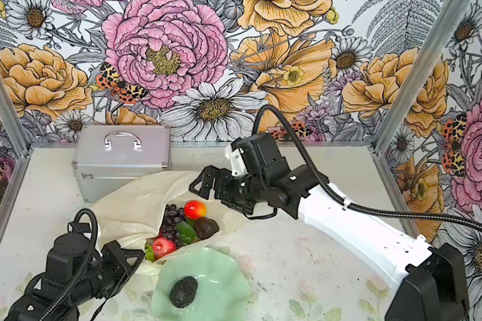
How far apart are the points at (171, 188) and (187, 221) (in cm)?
17.7
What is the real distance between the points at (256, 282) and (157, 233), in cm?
32.2
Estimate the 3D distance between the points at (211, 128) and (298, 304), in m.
0.613
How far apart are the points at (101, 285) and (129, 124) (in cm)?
68.2
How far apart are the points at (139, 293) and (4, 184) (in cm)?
59.3
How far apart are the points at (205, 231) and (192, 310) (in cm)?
19.6
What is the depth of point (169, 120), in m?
1.212
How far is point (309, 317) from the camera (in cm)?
88.1
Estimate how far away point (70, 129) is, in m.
1.248
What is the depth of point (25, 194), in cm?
111.3
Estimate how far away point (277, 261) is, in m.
0.975
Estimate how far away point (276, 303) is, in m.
0.901
